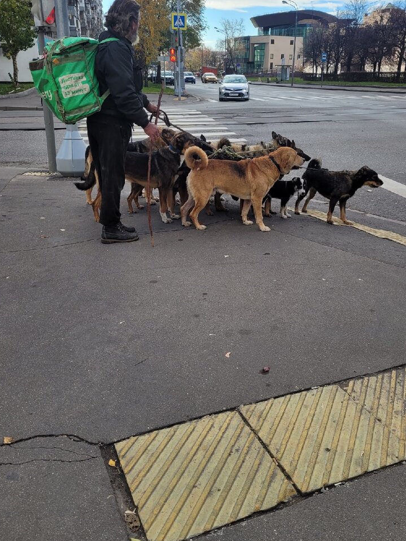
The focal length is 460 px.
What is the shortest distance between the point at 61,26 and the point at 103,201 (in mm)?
4757

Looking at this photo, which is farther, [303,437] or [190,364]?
[190,364]

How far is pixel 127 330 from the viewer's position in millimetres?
3621

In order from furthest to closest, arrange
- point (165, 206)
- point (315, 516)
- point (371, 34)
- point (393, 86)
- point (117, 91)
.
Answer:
point (371, 34) > point (393, 86) > point (165, 206) > point (117, 91) > point (315, 516)

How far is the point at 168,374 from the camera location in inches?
122

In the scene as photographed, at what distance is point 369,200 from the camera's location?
26.3ft

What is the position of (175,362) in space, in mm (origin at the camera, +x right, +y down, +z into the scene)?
(-187, 634, 3218)

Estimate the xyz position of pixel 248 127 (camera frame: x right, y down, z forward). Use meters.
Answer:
(1.66, -5.19, 16.39)

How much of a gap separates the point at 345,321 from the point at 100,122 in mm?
3214

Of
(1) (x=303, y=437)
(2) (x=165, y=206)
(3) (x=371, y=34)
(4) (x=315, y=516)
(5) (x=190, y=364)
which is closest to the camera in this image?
(4) (x=315, y=516)

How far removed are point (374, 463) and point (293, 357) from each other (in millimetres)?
945

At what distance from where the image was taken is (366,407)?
2.82 meters

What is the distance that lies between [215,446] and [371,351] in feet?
4.72

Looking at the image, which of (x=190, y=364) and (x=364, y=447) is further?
(x=190, y=364)

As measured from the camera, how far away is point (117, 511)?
222 centimetres

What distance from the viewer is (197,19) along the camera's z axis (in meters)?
56.6

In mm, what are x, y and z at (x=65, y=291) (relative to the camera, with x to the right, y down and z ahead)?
(-1245, 190, 4224)

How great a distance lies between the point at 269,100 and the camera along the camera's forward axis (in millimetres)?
31742

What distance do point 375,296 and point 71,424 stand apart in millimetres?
2788

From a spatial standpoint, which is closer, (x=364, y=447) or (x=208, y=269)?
(x=364, y=447)

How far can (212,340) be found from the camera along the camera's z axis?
348 centimetres

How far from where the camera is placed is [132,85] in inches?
178

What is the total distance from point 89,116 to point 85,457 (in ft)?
11.5
